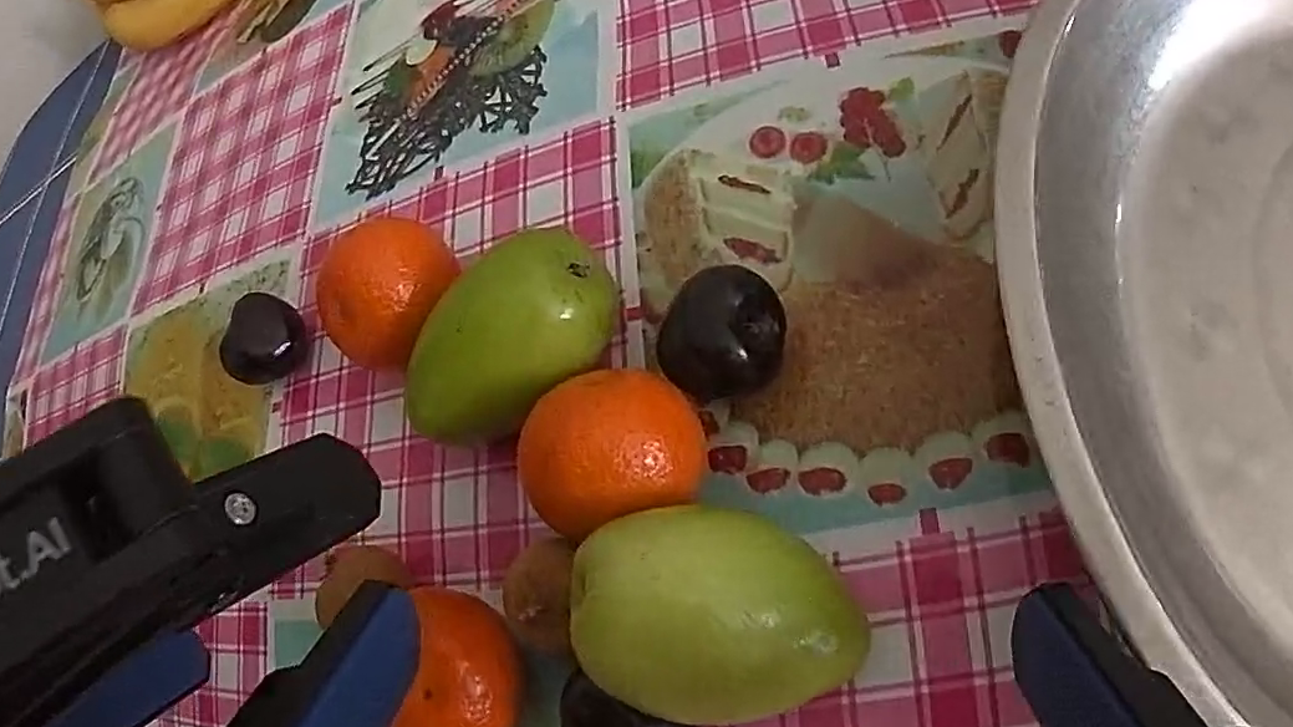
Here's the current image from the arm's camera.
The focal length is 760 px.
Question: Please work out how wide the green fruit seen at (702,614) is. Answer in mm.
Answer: Around 50 millimeters, I'd say.

